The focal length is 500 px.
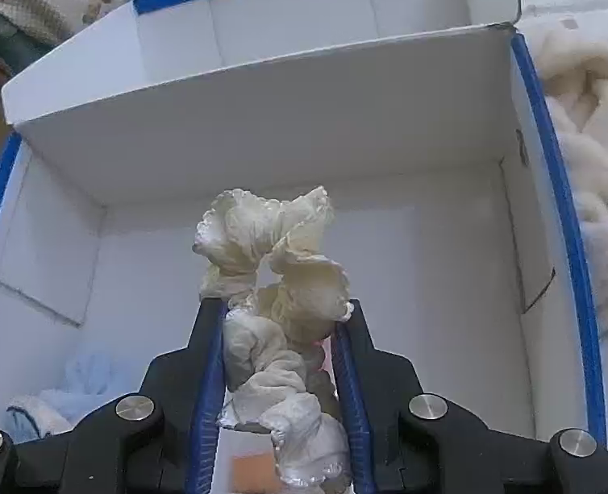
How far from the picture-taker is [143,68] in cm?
49.2

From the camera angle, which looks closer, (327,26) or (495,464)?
(495,464)

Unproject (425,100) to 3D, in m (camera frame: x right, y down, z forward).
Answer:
(0.071, -0.083, 0.272)

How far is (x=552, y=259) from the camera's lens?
0.202 m

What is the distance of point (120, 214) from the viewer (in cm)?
40.1

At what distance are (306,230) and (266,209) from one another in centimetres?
1.2

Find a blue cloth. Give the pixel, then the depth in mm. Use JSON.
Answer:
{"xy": [81, 385], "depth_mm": 308}

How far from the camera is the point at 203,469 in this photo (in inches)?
3.01

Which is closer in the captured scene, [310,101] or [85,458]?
[85,458]

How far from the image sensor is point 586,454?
0.223 ft

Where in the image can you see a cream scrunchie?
(274, 268)

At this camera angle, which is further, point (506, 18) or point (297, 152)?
point (297, 152)

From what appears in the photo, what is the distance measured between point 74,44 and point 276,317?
38.0 cm

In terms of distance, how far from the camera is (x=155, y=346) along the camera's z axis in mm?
340

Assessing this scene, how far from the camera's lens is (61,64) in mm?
360

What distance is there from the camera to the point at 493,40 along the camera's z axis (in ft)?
0.744

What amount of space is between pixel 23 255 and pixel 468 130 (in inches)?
12.24

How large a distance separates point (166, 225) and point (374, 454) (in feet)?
1.095

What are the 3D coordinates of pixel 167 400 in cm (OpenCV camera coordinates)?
(-2.4, 2.8, 8.5)
